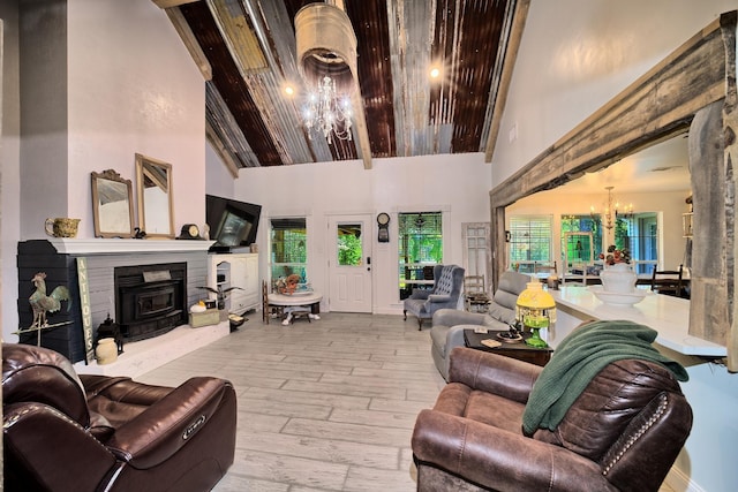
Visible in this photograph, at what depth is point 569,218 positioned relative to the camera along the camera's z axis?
7406mm

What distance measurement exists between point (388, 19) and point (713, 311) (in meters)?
4.27

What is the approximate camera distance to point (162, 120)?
415 cm

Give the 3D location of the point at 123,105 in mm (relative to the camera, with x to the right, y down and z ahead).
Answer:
(-2673, -1535, 3639)

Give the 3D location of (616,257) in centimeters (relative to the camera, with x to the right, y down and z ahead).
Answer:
(207, 10, 279)

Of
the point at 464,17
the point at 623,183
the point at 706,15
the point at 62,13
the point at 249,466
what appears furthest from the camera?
the point at 623,183

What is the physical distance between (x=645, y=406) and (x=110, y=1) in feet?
17.7

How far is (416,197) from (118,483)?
558cm

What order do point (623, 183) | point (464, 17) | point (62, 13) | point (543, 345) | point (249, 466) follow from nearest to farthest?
point (249, 466) → point (543, 345) → point (62, 13) → point (464, 17) → point (623, 183)

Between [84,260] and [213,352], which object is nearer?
[84,260]

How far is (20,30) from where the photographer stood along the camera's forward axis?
328cm

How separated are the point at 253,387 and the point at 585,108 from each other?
12.0 ft

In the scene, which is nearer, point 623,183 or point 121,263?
point 121,263

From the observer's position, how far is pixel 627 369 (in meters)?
1.25

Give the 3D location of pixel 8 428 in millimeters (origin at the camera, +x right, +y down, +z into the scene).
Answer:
(-1084, 548, 1004)

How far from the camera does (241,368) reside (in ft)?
11.6

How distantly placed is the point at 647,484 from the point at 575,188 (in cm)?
624

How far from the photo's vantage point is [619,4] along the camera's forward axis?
213 centimetres

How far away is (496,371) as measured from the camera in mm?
2051

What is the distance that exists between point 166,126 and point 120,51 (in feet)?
2.80

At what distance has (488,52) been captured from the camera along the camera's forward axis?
446 cm

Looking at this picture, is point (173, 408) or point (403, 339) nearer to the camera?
point (173, 408)

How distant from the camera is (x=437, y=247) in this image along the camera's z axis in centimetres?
623
